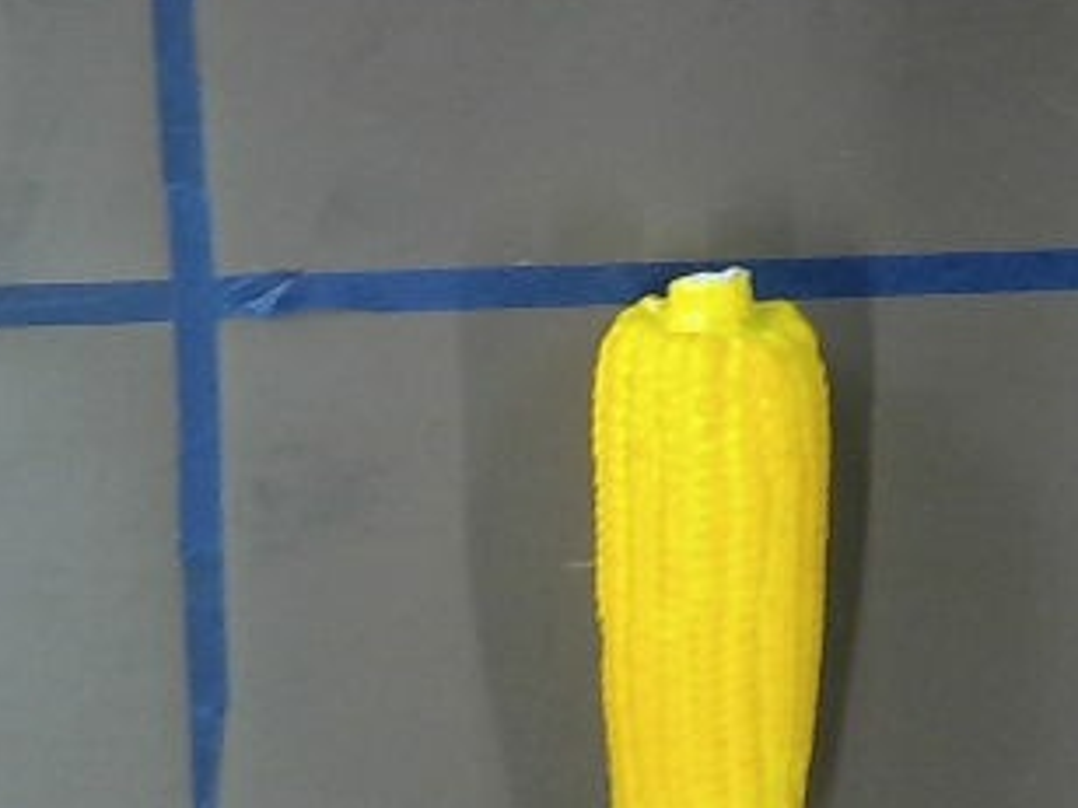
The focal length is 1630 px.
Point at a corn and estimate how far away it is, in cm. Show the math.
Pixel: (712, 424)
Endpoints: (603, 655), (820, 655)
Size in pixels = 820 − 603 = 217 px
Physical size ≈ 4.7 cm
Distance from the camera = focal length × physical size / size in pixels = 1630 × 4.7 / 217 = 35.3 cm
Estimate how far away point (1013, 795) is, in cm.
40.2
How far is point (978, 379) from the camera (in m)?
0.379
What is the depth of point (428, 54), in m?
0.360
